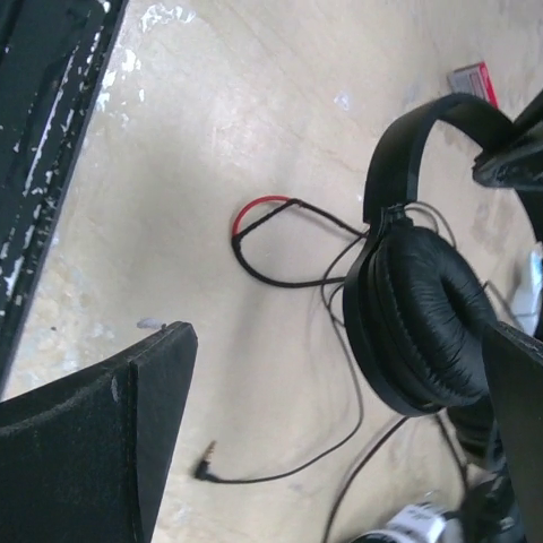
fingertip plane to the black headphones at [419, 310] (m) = 0.013
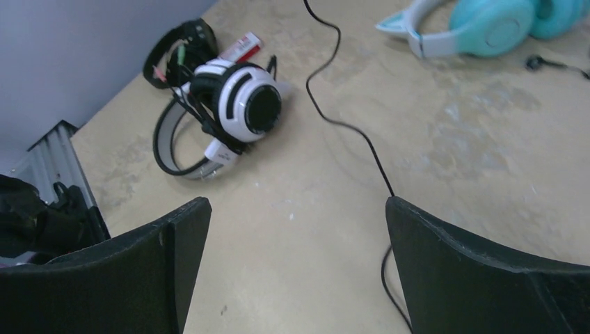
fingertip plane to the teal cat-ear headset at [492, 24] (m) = 0.250
